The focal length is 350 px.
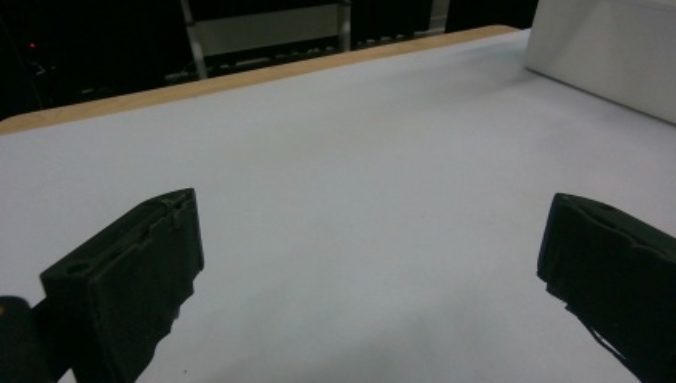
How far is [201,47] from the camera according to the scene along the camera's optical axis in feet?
5.14

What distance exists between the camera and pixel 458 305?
0.592ft

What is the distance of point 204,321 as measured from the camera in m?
0.17

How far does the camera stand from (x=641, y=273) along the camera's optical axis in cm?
6.4

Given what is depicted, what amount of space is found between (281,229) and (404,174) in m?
0.10

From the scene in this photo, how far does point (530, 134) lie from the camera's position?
314 mm

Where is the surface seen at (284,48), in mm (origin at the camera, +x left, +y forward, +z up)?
(330, 2129, 884)

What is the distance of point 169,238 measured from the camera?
74 millimetres

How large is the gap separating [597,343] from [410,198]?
0.422 ft

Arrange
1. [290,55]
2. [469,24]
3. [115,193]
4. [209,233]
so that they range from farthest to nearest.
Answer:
[290,55] → [469,24] → [115,193] → [209,233]

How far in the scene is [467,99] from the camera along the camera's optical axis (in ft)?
1.21

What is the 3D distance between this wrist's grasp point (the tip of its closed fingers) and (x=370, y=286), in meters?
0.09

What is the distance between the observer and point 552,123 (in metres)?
0.33

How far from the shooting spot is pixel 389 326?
0.17 m

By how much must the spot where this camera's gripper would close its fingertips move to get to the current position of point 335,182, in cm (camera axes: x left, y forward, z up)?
(1.2, 14.6, 1.5)

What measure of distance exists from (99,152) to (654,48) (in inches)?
19.84

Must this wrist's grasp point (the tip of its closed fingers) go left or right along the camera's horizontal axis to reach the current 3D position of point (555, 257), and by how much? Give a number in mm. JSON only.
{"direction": "right", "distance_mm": 43}

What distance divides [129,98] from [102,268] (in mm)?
434

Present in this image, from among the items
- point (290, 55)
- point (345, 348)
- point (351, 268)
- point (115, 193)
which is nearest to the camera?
point (345, 348)

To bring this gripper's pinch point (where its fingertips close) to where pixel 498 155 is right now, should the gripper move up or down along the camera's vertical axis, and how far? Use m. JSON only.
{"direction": "up", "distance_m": 0.038}

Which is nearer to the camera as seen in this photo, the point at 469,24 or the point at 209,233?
the point at 209,233

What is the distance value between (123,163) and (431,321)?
0.26 m

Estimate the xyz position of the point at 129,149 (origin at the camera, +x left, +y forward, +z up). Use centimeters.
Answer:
(17.9, 29.6, 3.7)

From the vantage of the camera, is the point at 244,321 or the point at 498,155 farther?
the point at 498,155

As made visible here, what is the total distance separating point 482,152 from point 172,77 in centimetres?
195.6

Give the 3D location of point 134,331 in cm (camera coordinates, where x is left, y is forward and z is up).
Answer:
(3.8, 6.4, -2.6)

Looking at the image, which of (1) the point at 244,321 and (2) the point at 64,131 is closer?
(1) the point at 244,321
